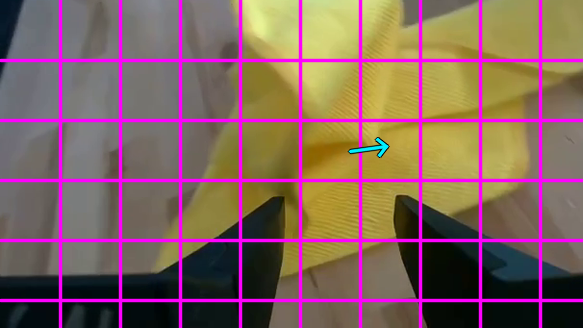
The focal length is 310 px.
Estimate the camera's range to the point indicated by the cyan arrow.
The point indicated by the cyan arrow sits about 164 mm away.
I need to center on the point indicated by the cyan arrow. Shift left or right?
Right for the point indicated by the cyan arrow.
